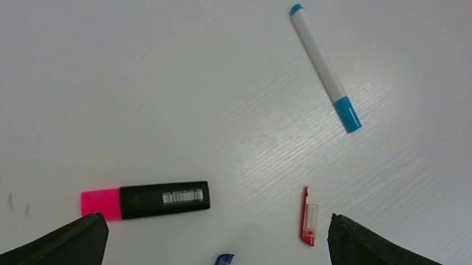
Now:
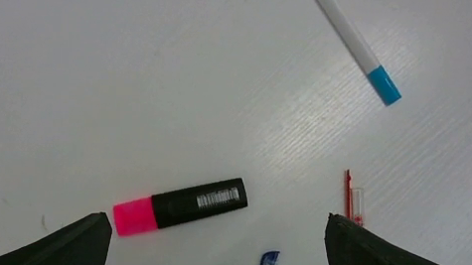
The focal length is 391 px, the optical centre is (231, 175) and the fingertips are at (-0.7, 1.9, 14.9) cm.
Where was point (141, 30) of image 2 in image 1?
[131, 33]
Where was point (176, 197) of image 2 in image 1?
[143, 191]
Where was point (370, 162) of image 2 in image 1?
[327, 182]
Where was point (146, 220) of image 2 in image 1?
[112, 210]
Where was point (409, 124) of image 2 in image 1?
[366, 152]
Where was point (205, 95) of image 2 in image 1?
[183, 101]
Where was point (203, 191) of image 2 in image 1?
[170, 189]
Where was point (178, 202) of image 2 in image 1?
[144, 197]
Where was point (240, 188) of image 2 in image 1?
[205, 190]
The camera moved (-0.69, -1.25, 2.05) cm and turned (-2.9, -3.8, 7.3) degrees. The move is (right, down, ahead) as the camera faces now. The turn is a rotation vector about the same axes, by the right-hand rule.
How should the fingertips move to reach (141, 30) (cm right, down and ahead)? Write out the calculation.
Same point in image 1: (131, 33)
Lens distortion: small
Corrected for the turn = (131, 33) rotated by (2.9, 3.8, -7.3) degrees = (138, 25)
Shift in y = 25 - 30 = -5 px, too small to triangulate
Estimated depth ≈ 31.9 cm
Right of the camera = (x - centre x) · depth / focal length = (141 - 231) · 31.9 / 391 = -7.3 cm
Down from the camera = (y - centre y) · depth / focal length = (30 - 175) · 31.9 / 391 = -11.8 cm
Offset = (right, down, depth) - fingertips = (-7.3, -11.8, 31.9) - (-0.7, 1.9, 14.9) = (-6.6, -13.7, 17.0) cm
Would closing now pinch that exact spot? no
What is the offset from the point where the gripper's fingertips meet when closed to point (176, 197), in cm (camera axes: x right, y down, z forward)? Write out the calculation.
Same point in image 1: (143, 191)
Lens distortion: small
Corrected for the turn = (143, 191) rotated by (2.9, 3.8, -7.3) degrees = (171, 180)
Shift in y = 180 - 197 = -17 px
Pixels from centre = 180 - 175 = 5 px
Depth = (focal length · move down - pixels from centre · move ahead) / shift = (391 · (-1.25) - 5 · 2.05) / (-17) = (-488.75 - 10.25) / (-17) = -499 / (-17) = 29.4 cm
Right of the camera = (x - centre x) · depth / focal length = (176 - 231) · 29.4 / 391 = -4.1 cm
Down from the camera = (y - centre y) · depth / focal length = (197 - 175) · 29.4 / 391 = 1.7 cm
Offset = (right, down, depth) - fingertips = (-4.1, 1.7, 29.4) - (-0.7, 1.9, 14.9) = (-3.4, -0.2, 14.5) cm
Would closing now pinch that exact spot? no
